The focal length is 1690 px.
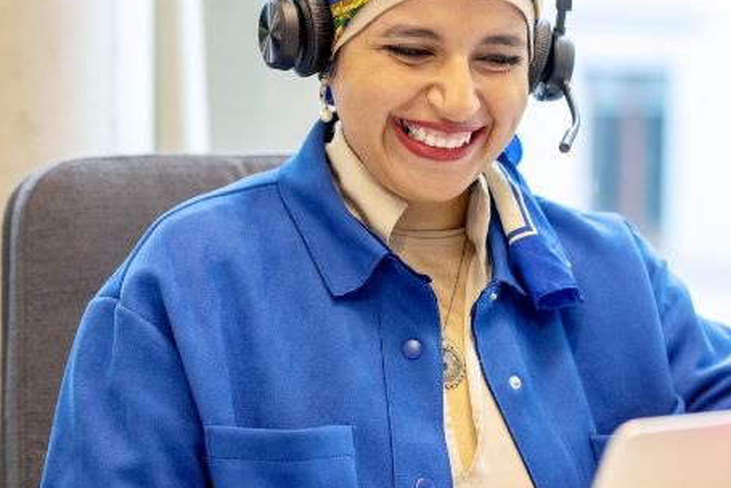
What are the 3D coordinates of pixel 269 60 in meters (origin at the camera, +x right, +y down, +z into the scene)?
(-0.08, -0.15, 1.42)

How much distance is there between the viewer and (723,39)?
323 centimetres

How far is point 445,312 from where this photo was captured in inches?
56.1

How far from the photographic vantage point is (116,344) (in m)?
1.27

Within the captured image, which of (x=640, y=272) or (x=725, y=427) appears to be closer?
(x=725, y=427)

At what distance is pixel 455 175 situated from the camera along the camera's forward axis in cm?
140

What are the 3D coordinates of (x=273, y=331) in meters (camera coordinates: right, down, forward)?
(-0.07, 0.07, 1.34)

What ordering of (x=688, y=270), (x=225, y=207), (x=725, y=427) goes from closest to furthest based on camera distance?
1. (x=725, y=427)
2. (x=225, y=207)
3. (x=688, y=270)

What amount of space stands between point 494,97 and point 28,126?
1035 millimetres

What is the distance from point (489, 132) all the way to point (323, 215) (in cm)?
16

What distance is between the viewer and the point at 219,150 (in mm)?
2503

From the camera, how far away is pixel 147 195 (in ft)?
4.98

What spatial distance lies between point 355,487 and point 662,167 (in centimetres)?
238

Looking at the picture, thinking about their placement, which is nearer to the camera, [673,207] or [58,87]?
[58,87]

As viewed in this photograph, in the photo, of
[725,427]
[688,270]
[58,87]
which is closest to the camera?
[725,427]

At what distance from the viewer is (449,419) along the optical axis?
1.37 metres

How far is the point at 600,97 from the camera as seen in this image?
3.53m

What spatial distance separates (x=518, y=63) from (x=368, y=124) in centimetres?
14

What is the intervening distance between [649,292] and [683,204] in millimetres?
1919

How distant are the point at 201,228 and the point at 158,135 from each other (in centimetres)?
110

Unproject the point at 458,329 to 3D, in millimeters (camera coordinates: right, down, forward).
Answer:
(78, 72, 1412)

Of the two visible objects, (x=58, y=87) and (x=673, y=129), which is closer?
(x=58, y=87)

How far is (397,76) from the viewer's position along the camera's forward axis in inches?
54.1
